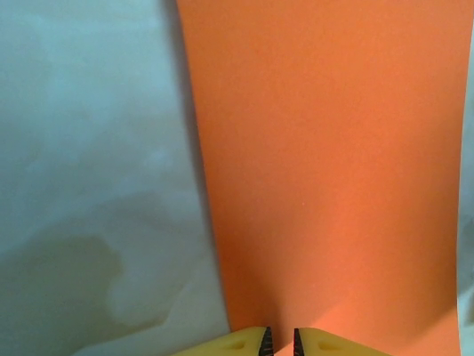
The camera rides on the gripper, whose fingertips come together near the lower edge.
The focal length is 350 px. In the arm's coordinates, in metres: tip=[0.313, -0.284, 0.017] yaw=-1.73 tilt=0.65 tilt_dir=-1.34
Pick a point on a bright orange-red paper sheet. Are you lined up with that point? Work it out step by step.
Bright orange-red paper sheet: pixel (329, 101)
Spot straight below the gripper: (276, 339)
Offset right in the picture ≈ 0.014 m
Offset up in the picture ≈ 0.063 m
Picture right, in the arm's axes = (cos(yaw), sin(yaw)) = (cos(-1.73), sin(-1.73)) = (-0.159, -0.987)
Picture up, in the arm's axes = (-sin(yaw), cos(yaw)) = (0.987, -0.159)
Move = offset right × picture right + offset up × picture up = 0.014 × (-0.159, -0.987) + 0.063 × (0.987, -0.159) = (0.060, -0.024) m
Goal = tip + move = (0.313, -0.284) + (0.060, -0.024) = (0.373, -0.308) m
Distance to move = √(0.060² + (-0.024)²) = 0.065 m
Lined up (within 0.02 m)? 0.065 ≥ 0.02, so no
